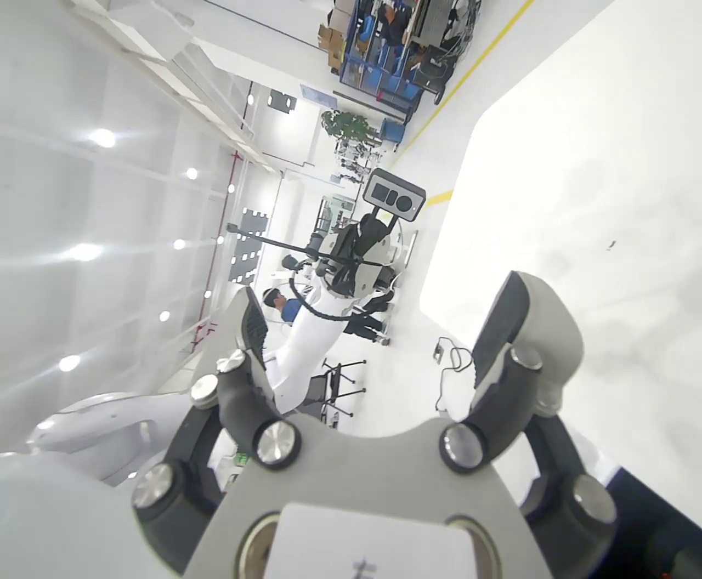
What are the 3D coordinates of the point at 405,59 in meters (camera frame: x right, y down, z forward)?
(0.478, -3.029, 3.498)

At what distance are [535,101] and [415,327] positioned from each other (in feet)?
6.738

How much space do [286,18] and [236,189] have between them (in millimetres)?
4056

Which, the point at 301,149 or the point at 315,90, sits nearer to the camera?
the point at 315,90

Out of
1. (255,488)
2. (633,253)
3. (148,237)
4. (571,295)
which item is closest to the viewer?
(255,488)

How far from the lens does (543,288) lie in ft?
0.279

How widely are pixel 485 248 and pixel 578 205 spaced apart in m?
0.186

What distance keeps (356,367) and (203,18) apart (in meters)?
5.838

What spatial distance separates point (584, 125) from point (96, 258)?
19.740ft

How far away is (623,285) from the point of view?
0.859 feet

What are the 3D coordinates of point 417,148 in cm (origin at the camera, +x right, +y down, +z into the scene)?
(70.7, -192.3, 383.4)

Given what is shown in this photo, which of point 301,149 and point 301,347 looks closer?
point 301,347

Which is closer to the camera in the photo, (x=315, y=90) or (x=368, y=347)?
(x=368, y=347)

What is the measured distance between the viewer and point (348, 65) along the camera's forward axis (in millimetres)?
3950

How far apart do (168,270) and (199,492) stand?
7.007 meters

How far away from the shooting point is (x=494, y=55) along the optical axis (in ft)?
7.299

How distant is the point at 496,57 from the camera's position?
217.9cm

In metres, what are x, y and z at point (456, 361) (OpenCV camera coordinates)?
(0.563, 0.610, 1.635)

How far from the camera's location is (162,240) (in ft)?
16.832

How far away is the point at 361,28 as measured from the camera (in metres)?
3.629

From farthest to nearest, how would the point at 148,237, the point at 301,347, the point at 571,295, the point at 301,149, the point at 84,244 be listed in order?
the point at 301,149 → the point at 148,237 → the point at 84,244 → the point at 301,347 → the point at 571,295

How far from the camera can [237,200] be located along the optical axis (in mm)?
6711

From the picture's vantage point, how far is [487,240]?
0.508 meters
